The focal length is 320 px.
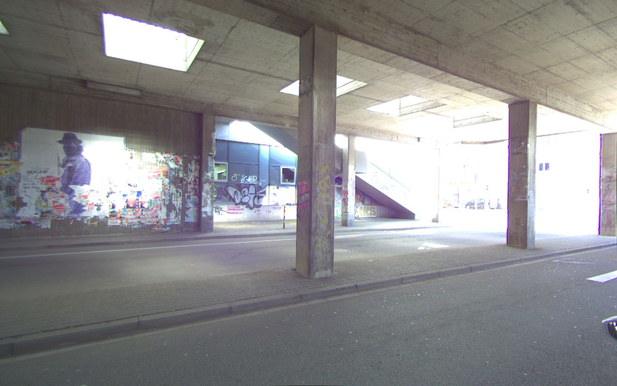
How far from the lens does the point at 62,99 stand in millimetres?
10151

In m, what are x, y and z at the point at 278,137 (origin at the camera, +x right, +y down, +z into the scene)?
(-1.60, -2.77, 15.86)

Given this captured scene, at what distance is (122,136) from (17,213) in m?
3.70

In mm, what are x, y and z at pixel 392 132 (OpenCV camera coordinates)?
(4513, -3366, 17553)

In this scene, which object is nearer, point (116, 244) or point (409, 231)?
point (116, 244)

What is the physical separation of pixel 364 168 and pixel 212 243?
11456 mm

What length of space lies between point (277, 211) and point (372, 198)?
725 centimetres

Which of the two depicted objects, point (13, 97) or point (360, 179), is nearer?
point (13, 97)

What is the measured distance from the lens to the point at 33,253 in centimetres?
773

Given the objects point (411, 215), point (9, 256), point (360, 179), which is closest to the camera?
point (9, 256)

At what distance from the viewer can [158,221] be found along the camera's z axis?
11.6 m

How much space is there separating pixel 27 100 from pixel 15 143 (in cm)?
131

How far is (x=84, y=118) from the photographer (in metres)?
10.4

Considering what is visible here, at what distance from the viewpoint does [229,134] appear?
16.4m

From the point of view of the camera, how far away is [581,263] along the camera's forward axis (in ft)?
23.8

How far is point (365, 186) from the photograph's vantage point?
65.7 feet

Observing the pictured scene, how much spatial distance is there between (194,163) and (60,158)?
4106mm

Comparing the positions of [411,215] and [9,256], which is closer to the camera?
[9,256]

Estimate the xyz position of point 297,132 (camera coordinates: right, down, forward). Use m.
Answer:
(-0.24, -1.04, 5.50)

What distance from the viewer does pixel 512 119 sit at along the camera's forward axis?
9173mm

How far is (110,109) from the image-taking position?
10789mm

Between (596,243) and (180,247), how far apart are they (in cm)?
1294

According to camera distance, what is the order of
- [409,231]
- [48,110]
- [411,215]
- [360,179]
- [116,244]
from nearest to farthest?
[116,244], [48,110], [409,231], [360,179], [411,215]
